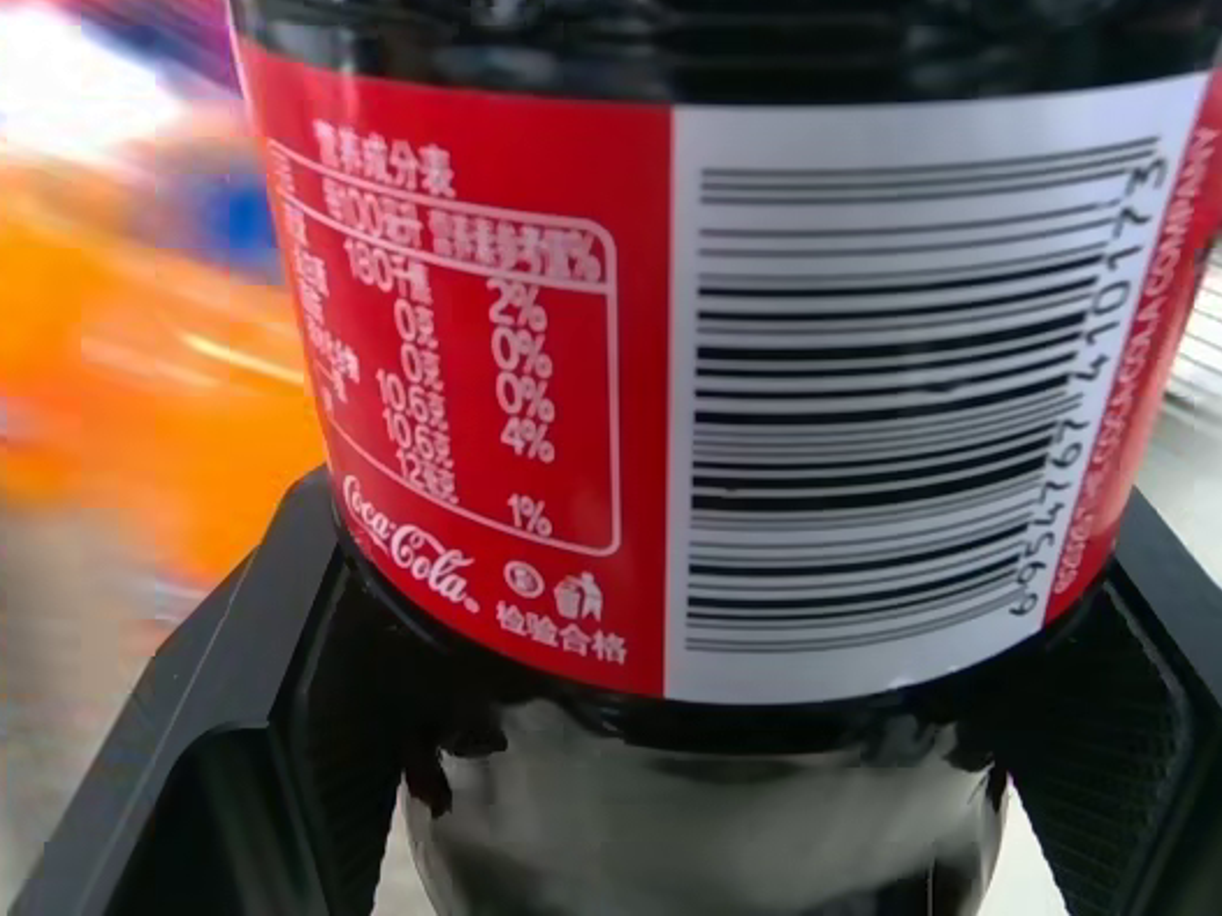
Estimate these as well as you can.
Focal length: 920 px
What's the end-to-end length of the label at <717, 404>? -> 54 millimeters
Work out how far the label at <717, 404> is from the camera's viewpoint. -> 51 millimeters
